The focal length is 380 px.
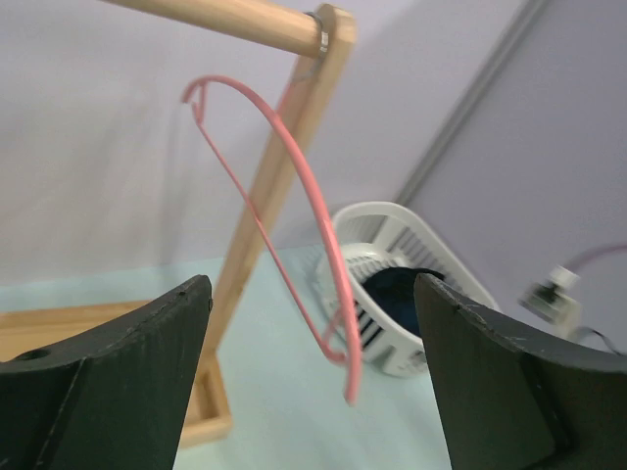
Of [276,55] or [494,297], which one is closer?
[276,55]

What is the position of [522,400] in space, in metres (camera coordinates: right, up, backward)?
(0.040, -0.031, -0.073)

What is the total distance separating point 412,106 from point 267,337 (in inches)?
21.66

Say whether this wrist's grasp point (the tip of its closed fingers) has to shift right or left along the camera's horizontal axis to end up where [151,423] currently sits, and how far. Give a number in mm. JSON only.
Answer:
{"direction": "left", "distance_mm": 40}

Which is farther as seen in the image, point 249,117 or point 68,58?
point 249,117

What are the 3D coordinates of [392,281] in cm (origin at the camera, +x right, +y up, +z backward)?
(17.0, -9.8, -86.3)

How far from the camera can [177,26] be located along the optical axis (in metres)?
0.464

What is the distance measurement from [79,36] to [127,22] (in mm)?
54

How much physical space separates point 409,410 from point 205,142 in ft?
2.068

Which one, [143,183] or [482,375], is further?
[143,183]

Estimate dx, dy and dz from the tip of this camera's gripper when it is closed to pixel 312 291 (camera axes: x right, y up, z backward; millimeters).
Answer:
(-9, -105, -731)

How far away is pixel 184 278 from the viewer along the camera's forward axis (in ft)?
2.534

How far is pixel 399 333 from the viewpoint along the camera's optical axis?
2.210 feet

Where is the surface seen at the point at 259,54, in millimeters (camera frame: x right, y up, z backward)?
(-82, 261, -541)

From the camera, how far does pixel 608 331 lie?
684mm

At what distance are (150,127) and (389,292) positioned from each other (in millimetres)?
578

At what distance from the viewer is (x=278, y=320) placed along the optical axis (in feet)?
2.584

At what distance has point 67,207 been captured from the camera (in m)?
0.569

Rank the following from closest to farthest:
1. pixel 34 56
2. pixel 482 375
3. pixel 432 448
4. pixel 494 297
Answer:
pixel 482 375, pixel 34 56, pixel 432 448, pixel 494 297

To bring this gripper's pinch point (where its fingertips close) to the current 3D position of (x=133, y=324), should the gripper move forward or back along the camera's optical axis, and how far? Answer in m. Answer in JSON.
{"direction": "back", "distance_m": 0.056}

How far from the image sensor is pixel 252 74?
559 mm

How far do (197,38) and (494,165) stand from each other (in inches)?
25.16

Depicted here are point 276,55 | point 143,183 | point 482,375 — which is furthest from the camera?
point 143,183

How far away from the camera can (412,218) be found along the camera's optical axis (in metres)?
0.974

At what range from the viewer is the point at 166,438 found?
0.344 feet

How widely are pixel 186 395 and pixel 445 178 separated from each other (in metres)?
0.894

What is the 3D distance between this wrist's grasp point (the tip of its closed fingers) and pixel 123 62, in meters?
0.455
